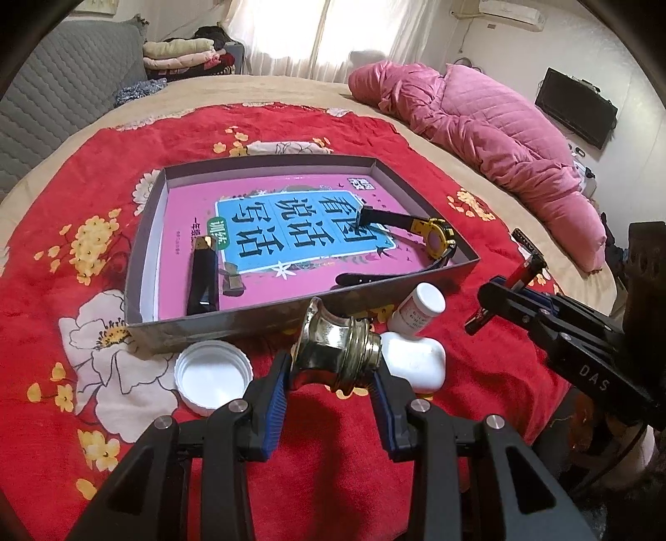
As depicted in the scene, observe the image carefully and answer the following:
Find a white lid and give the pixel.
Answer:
(212, 375)

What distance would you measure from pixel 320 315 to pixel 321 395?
7.9cm

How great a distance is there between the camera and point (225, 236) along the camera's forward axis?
21.9cm

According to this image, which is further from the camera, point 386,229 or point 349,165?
point 349,165

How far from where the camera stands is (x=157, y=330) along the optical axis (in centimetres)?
12.6

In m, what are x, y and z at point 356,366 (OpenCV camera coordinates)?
(0.010, 0.029, 0.097)

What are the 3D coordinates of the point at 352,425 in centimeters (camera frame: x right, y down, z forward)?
(1.4, 8.4, 14.5)

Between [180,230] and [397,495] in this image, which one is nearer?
[397,495]

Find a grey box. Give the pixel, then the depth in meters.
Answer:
(150,258), 0.176 meters

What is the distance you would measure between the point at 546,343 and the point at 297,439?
0.508 ft

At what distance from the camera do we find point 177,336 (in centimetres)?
13.7

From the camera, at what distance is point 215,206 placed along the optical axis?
9.64 inches

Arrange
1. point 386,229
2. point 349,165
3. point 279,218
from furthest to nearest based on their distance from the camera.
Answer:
point 349,165
point 386,229
point 279,218

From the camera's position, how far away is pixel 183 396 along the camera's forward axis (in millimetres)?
123

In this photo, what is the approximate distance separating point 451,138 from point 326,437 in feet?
2.85

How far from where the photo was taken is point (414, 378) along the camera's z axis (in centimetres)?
16.5

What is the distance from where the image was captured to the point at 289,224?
0.24 meters

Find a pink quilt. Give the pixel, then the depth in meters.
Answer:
(479, 133), 0.581 meters

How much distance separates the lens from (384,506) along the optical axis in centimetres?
11.1

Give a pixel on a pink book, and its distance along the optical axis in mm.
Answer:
(267, 221), 242 mm

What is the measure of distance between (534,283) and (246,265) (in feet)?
1.24

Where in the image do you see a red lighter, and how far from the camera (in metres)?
[520, 277], 0.132 metres

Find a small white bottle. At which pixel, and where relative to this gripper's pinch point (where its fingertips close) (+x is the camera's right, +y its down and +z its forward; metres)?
(418, 308), offset (0.063, -0.023, 0.042)
